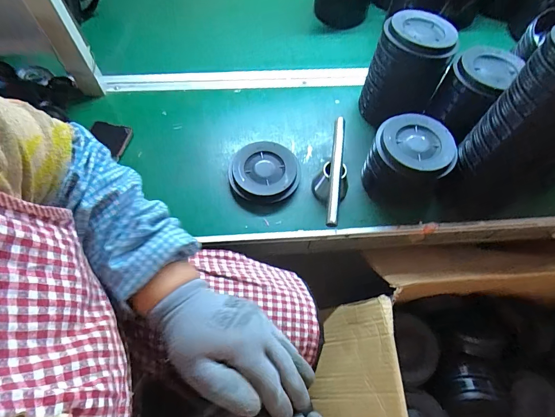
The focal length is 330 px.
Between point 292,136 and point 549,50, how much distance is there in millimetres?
382

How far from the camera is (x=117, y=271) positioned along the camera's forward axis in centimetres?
28.5

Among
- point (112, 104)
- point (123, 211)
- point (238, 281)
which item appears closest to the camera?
point (123, 211)

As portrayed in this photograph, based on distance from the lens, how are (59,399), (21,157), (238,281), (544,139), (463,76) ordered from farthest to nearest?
(463,76) → (544,139) → (238,281) → (21,157) → (59,399)

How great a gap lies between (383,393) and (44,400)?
442 mm

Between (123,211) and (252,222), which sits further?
(252,222)

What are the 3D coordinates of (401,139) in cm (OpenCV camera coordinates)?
(19.4, -10.8, 52.0)

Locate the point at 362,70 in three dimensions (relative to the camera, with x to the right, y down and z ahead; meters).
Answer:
(0.180, -0.290, 0.700)

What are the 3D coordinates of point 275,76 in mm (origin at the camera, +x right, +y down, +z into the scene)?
(-5, -278, 705)

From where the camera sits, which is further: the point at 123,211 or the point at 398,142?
the point at 398,142

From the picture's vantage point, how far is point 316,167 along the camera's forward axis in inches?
23.95

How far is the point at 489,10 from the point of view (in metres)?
0.811

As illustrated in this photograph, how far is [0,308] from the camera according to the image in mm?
191

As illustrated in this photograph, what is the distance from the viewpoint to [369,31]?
2.538 feet

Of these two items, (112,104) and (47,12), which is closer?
(47,12)

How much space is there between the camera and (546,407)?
609 mm

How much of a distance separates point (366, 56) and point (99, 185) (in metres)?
0.652

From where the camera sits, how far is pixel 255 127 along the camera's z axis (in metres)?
0.635

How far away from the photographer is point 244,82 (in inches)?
27.46

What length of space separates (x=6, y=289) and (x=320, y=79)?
2.148 ft

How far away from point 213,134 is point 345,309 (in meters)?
0.397

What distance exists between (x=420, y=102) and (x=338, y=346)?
0.455 m

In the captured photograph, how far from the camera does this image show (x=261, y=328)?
0.292 metres
